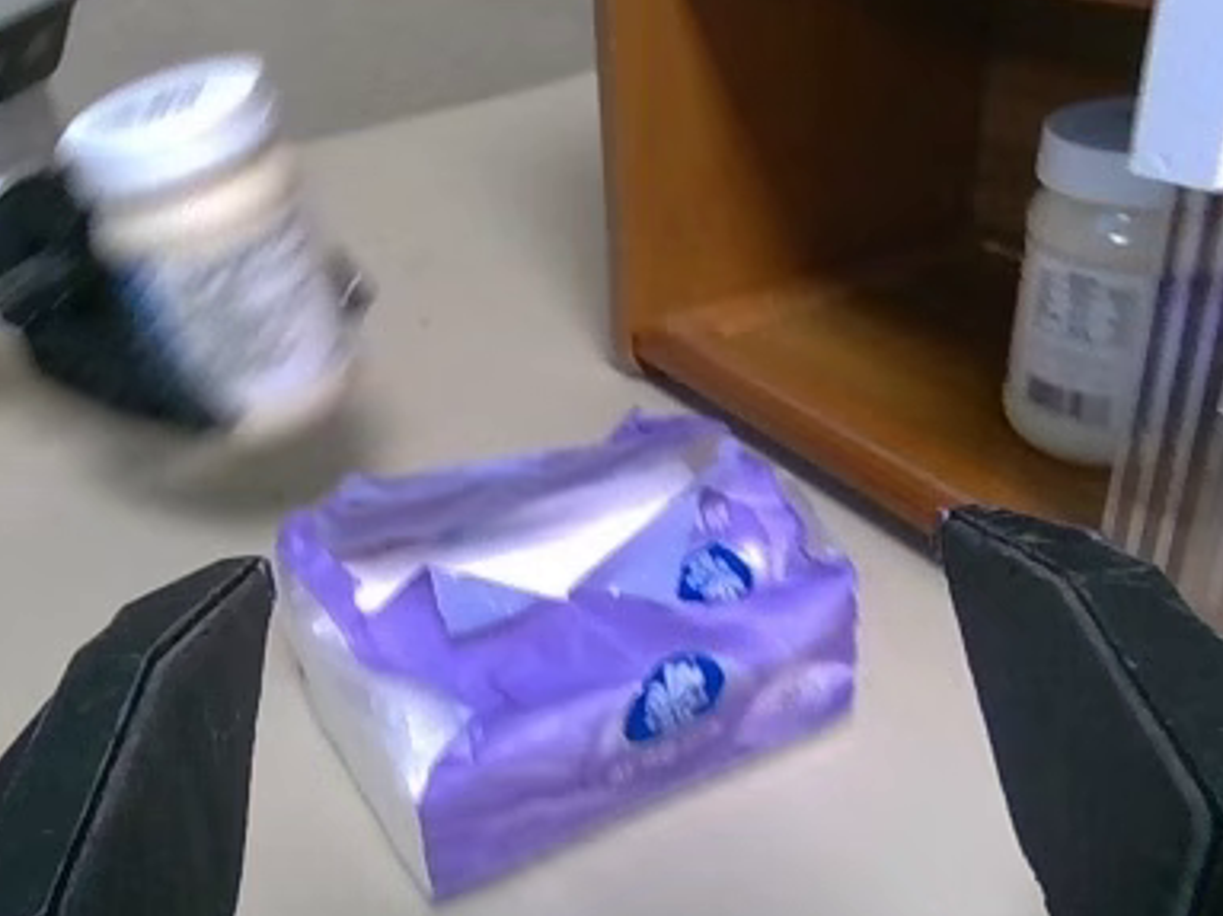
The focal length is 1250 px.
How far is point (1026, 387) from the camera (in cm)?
36.5
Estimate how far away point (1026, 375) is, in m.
0.36
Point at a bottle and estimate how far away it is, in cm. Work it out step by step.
Pixel: (183, 173)
Endpoints: (149, 76), (284, 432)
Span in the image = √((284 - 149)² + (432 - 76)²) = 381 px
True span ≈ 10.6 cm
Distance = focal length × true span / span in the image = 1250 × 10.6 / 381 = 34.8 cm
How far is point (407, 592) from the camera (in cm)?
28.7
